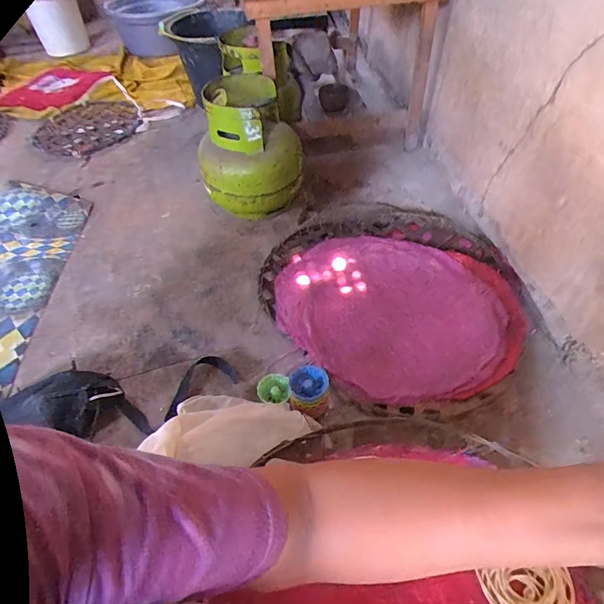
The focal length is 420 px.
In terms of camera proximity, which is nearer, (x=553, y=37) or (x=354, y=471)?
(x=354, y=471)

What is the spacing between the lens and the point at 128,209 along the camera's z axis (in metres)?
1.098

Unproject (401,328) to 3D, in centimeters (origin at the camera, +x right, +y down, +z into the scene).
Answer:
(19.2, 5.1, 81.5)

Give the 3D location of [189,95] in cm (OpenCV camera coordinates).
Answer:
(-39.3, -72.0, 147.2)

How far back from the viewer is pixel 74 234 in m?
1.010

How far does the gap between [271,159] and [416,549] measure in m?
0.836

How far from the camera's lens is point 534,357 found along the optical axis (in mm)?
834

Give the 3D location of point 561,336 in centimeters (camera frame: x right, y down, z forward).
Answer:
(48.2, 6.4, 78.6)

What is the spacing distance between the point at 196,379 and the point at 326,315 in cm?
27.8

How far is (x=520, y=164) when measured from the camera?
850 millimetres

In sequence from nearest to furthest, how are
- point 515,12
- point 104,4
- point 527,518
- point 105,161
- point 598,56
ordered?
point 527,518, point 598,56, point 515,12, point 105,161, point 104,4

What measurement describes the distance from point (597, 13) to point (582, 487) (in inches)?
28.39

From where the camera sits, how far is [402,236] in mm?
1020

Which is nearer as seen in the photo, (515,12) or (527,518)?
(527,518)

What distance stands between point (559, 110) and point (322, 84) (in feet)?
3.033

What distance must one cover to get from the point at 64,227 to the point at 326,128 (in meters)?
0.776

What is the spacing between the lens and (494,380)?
28.14 inches

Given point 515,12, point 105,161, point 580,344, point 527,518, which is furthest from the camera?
point 105,161

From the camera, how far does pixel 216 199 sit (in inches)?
40.55

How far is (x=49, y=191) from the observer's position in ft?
3.854

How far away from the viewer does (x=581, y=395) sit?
2.335 ft

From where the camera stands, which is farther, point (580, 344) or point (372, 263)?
point (372, 263)

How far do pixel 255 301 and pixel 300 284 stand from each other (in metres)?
0.102
